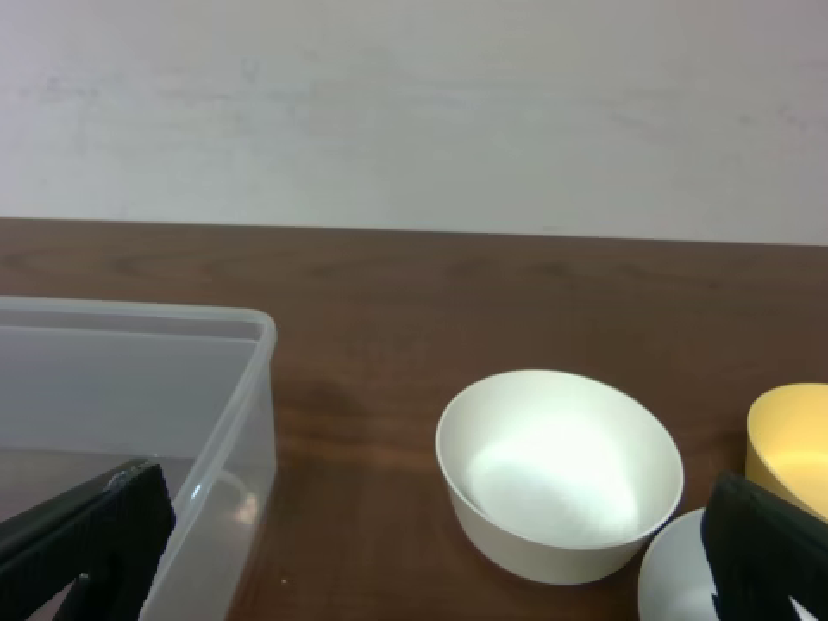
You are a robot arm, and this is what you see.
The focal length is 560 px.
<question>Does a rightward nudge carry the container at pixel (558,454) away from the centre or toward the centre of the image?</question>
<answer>away from the centre</answer>
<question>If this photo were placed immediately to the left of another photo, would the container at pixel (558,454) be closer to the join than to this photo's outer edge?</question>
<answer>yes</answer>
